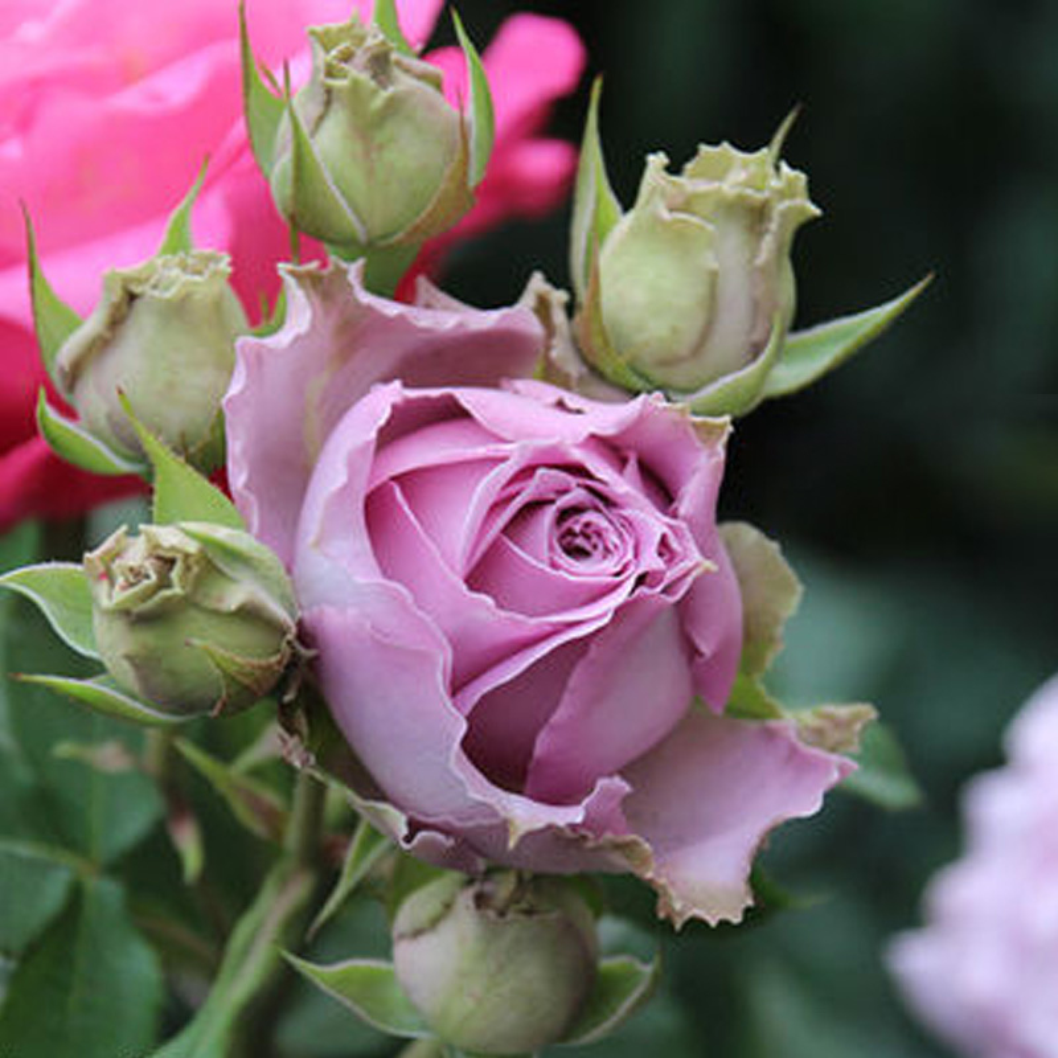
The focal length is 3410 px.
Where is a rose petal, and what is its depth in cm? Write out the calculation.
Location: (344, 373)
Edges: (230, 447), (519, 307)
Span in the image = sqrt((519 - 230)^2 + (447 - 307)^2) = 321 px
Real span: about 3.0 cm
Distance = focal length * real span / span in the image = 3410 * 3.0 / 321 = 31.9 cm
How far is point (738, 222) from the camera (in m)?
0.332
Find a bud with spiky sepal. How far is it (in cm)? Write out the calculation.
Location: (698, 283)
Edges: (574, 222), (849, 355)
Span in the image = sqrt((849 - 574)^2 + (355 - 222)^2) = 305 px
Real span: about 3.0 cm
Distance = focal length * real span / span in the image = 3410 * 3.0 / 305 = 33.5 cm
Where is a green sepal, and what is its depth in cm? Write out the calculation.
Location: (591, 203)
Edges: (581, 300), (599, 78)
Span in the image = sqrt((599 - 581)^2 + (300 - 78)^2) = 223 px
Real span: about 2.3 cm
Distance = focal length * real span / span in the image = 3410 * 2.3 / 223 = 35.2 cm
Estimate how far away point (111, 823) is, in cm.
40.0
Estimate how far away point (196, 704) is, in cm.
30.9
